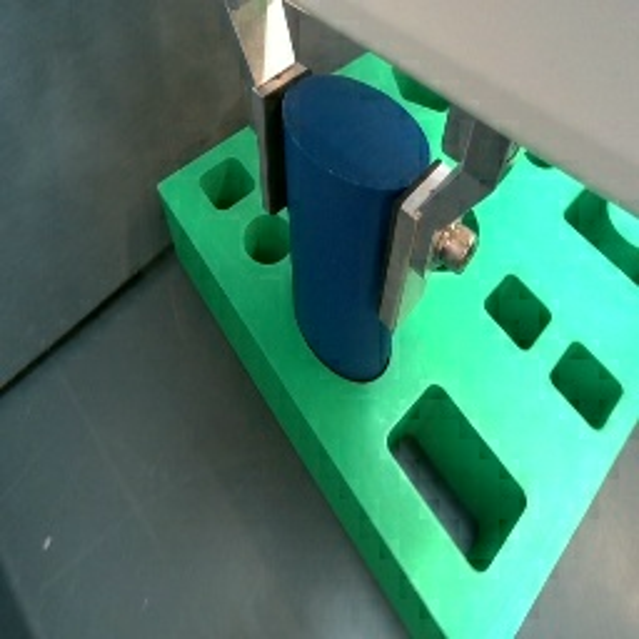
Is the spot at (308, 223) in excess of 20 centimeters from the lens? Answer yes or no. no
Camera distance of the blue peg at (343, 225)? Approximately 12.2 centimeters.
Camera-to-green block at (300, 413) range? That's 17.1 centimeters.
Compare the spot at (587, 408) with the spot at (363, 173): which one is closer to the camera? Should be the spot at (363, 173).
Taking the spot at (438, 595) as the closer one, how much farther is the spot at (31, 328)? Roughly 7.3 centimeters farther from the camera.
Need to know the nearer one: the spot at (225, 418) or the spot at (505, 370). That's the spot at (505, 370).
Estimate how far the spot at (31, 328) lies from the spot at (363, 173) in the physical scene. ~20.3 centimeters
